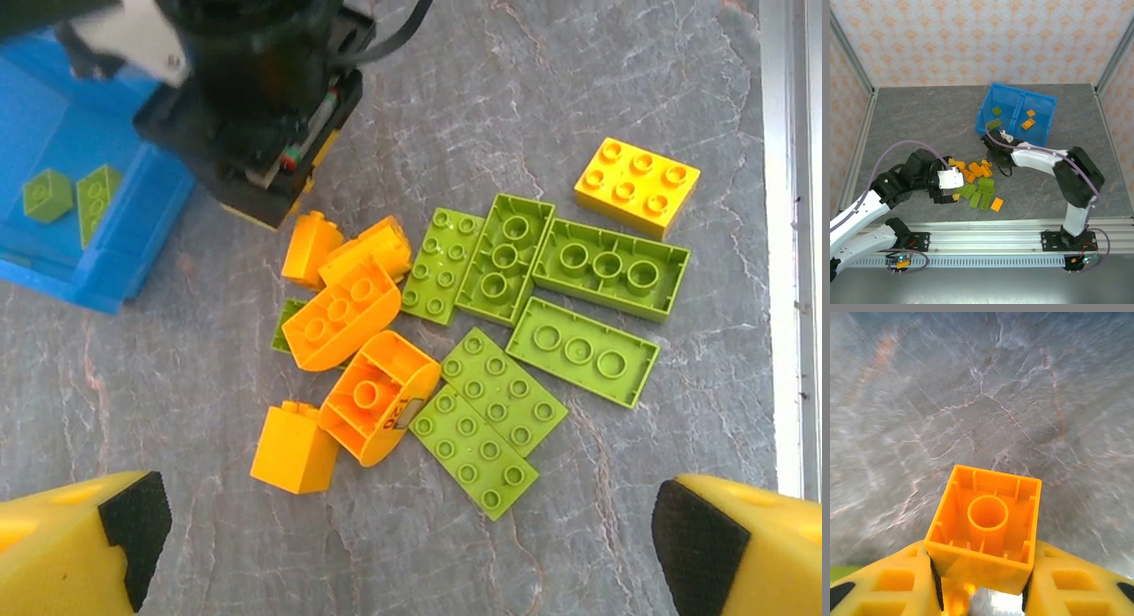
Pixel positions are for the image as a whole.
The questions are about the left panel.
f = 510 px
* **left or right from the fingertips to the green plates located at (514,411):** right
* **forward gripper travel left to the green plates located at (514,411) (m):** 0.133
